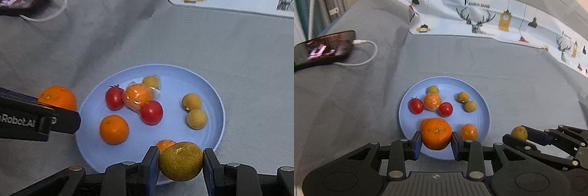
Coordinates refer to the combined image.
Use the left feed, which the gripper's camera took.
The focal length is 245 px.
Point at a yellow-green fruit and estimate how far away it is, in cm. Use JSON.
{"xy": [181, 161], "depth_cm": 13.0}
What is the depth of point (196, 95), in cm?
33.8
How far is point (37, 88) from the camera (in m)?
0.296
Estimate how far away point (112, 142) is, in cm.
30.3
